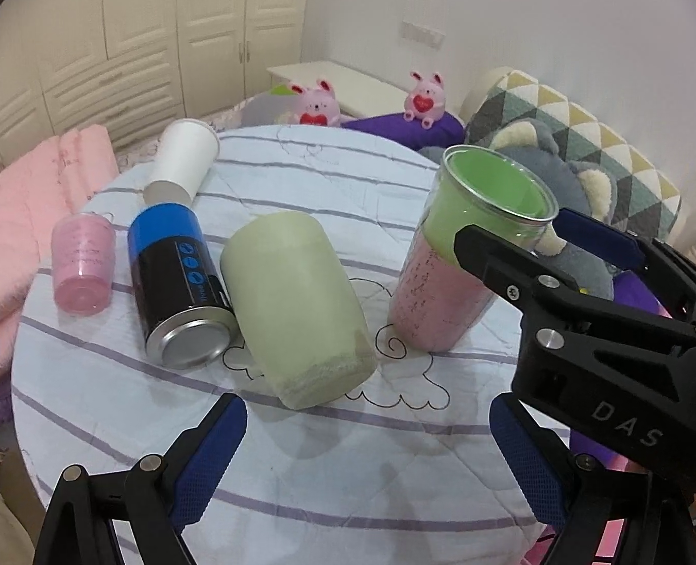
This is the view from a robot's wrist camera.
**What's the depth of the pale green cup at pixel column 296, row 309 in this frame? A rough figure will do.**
16 cm.

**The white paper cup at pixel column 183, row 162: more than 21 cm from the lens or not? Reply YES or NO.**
YES.

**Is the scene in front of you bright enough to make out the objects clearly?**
Yes, the lighting is even and the objects are easy to make out.

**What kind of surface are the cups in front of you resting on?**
They are on a round table covered with a pale cloth that has dark stripes.

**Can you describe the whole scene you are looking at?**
You are looking at a round table with a striped cloth, holding several cups and a black and blue can with a silver end. Black gripper parts with blue pads reach in from the bottom and right, near a clear cup with green and pink inside it. Behind the table are pink rabbit figures with red hearts, a grey plush toy, a patterned cushion and cream-coloured cabinets.

